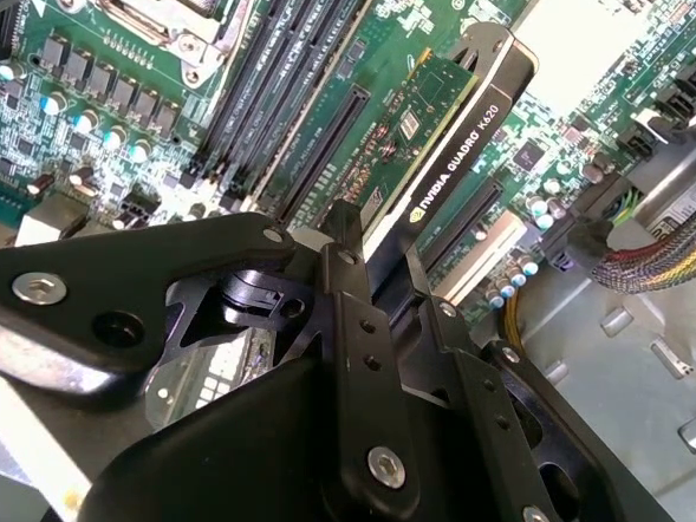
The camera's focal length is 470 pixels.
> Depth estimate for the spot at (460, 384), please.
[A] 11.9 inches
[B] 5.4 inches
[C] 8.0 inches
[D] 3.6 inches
D
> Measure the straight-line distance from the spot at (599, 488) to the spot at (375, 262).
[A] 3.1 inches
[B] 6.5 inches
A
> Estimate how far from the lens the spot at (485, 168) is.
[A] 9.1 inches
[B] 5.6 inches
A
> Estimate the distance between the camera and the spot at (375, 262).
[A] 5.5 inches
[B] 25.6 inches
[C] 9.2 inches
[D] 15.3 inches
A
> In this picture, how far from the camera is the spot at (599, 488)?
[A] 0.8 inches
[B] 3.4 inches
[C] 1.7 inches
B
